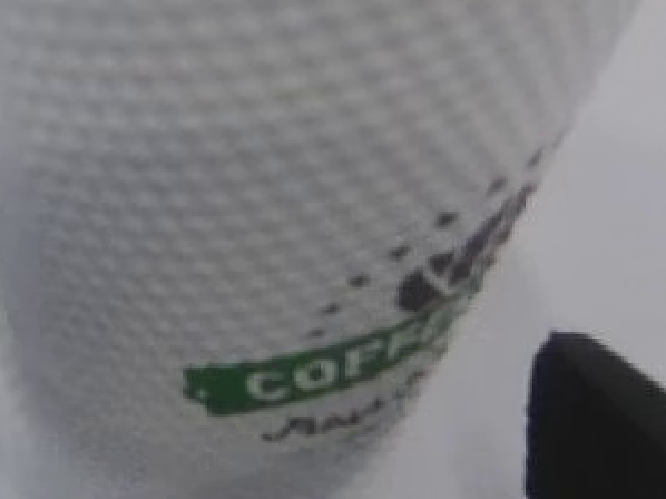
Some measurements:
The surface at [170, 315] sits 4.1 inches from the camera.
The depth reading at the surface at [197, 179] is 3.5 inches.
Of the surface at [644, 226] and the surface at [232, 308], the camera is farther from the surface at [644, 226].
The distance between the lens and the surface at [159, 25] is 3.0 inches.
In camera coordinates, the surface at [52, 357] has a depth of 4.8 inches.
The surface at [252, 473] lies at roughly 5.3 inches from the camera.
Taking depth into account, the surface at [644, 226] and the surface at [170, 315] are 6.1 inches apart.
